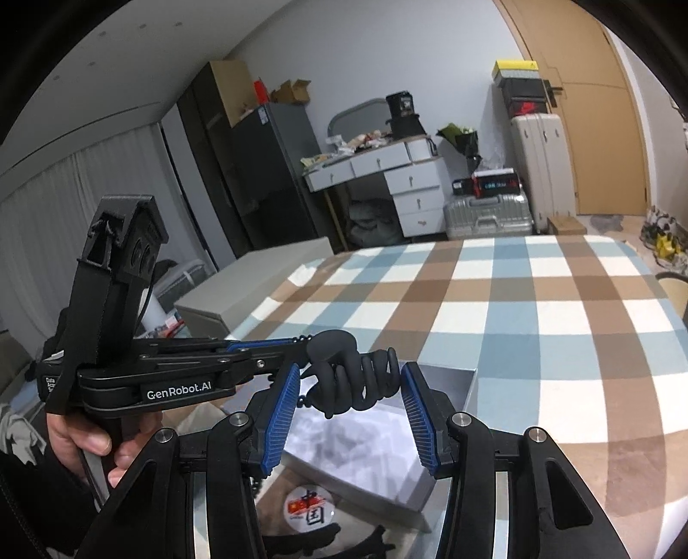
Work out which of pixel (427, 158) and pixel (359, 516) is closer to the camera.
pixel (359, 516)
Out of pixel (523, 389) and pixel (173, 148), which one is the farther away?
pixel (173, 148)
Given pixel (298, 503) and pixel (488, 145), return the one farther from the camera.
pixel (488, 145)
In this image, is pixel (286, 85) over 9 ft away from the camera?
No
